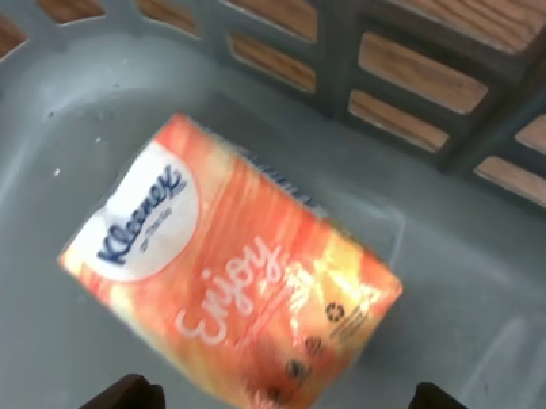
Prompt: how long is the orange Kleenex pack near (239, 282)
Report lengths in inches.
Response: 2.9 in.

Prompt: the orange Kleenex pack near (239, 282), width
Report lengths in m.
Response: Something like 0.051 m.

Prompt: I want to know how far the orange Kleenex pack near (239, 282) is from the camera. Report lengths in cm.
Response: 10.7 cm from the camera.

